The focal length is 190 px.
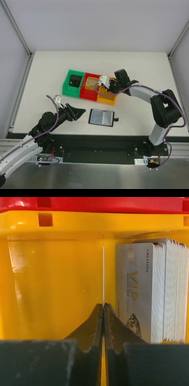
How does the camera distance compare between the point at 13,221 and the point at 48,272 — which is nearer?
the point at 13,221

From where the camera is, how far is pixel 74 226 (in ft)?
0.330

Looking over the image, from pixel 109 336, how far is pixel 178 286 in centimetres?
9.5

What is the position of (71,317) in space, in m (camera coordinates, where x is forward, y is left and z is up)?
(0.190, 0.022, -0.025)

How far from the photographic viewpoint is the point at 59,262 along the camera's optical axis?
0.177 metres

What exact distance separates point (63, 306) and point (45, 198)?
11.0 cm

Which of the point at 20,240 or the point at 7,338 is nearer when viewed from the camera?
the point at 7,338

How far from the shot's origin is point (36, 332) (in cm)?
18.4

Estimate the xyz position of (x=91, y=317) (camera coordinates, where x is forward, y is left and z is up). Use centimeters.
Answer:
(11.4, 0.2, -1.6)

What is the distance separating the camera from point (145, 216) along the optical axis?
0.362ft

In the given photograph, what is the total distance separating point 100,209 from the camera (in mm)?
103

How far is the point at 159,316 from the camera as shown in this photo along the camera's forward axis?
15.4cm

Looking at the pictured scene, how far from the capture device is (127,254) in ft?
0.558

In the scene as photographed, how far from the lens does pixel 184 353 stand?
0.032 metres

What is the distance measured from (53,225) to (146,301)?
96mm

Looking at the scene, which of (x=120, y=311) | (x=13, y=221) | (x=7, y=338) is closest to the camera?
(x=13, y=221)

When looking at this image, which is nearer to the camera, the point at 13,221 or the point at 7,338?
the point at 13,221

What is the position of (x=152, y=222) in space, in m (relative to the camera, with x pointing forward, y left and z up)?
(0.112, -0.035, 0.042)

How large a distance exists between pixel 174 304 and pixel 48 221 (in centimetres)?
11.7

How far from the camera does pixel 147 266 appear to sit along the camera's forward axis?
14.7 centimetres

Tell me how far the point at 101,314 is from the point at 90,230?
52 millimetres

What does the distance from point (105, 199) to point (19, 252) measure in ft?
0.316

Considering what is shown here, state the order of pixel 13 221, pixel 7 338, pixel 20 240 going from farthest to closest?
pixel 20 240 > pixel 7 338 > pixel 13 221
